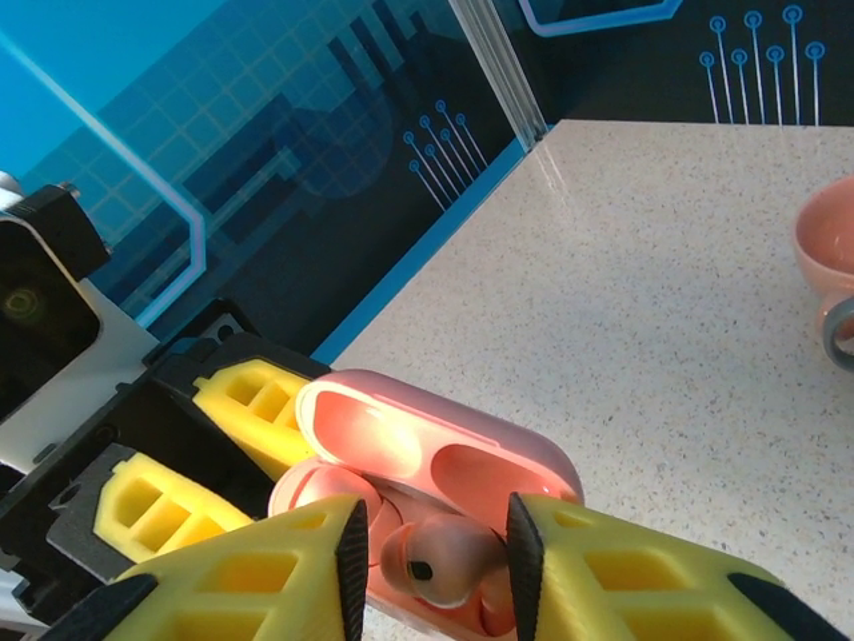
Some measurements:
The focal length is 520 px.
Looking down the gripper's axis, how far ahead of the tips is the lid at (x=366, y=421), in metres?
0.017 m

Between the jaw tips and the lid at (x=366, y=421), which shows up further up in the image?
the lid at (x=366, y=421)

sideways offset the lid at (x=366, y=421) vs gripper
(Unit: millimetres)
14 mm left

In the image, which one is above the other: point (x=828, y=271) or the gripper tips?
point (x=828, y=271)

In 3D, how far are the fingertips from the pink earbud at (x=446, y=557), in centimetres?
0.6 cm

